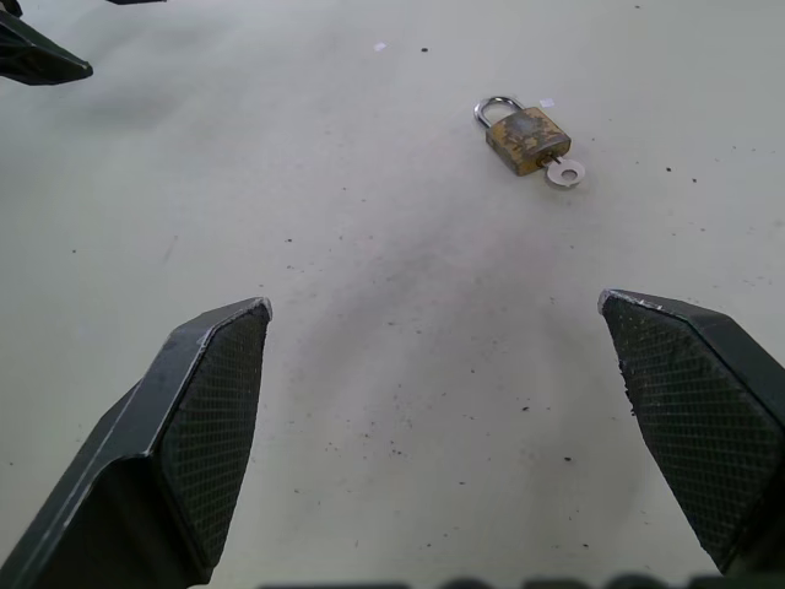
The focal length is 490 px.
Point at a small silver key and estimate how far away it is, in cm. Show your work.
Pixel: (566, 176)
Opposite edges: (546, 168), (583, 177)
Span in pixels = √((583 − 546)² + (177 − 168)²) = 38 px
Physical span ≈ 1.3 cm
Depth = focal length × physical span ÷ span in pixels = 490 × 1.3 ÷ 38 = 16.8 cm
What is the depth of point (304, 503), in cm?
12.9
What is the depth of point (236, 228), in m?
0.193
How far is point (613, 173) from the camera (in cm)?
16.7
